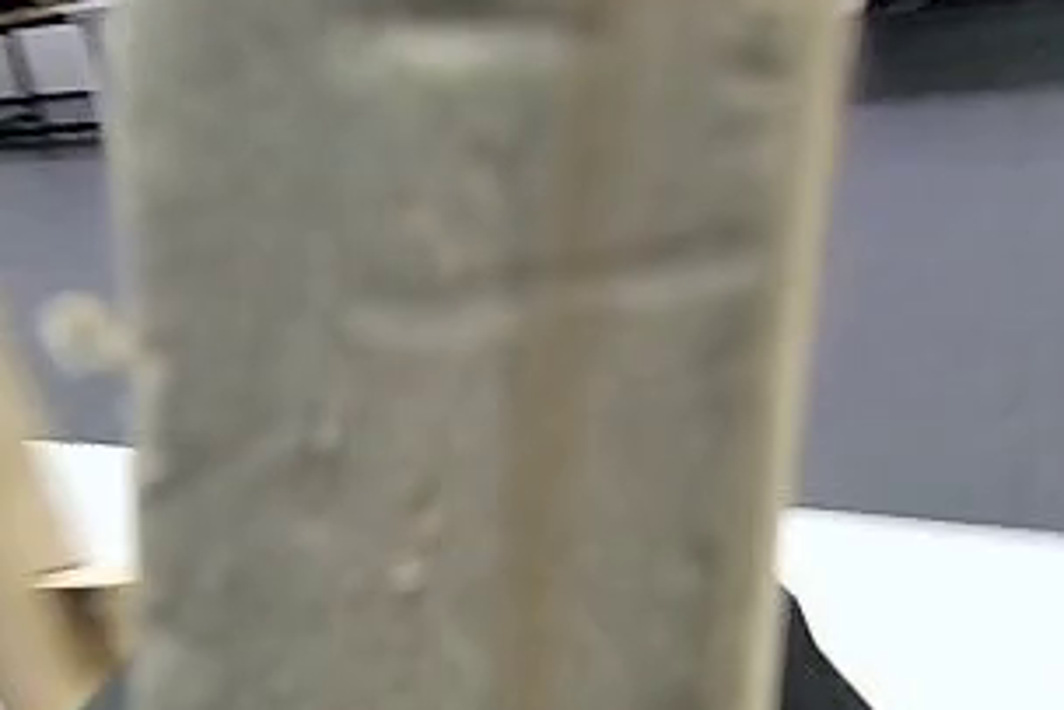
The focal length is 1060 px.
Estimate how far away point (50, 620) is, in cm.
21.5
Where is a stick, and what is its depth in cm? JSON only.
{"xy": [477, 40], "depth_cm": 4.7}
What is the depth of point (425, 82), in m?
0.05
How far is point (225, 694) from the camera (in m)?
0.05
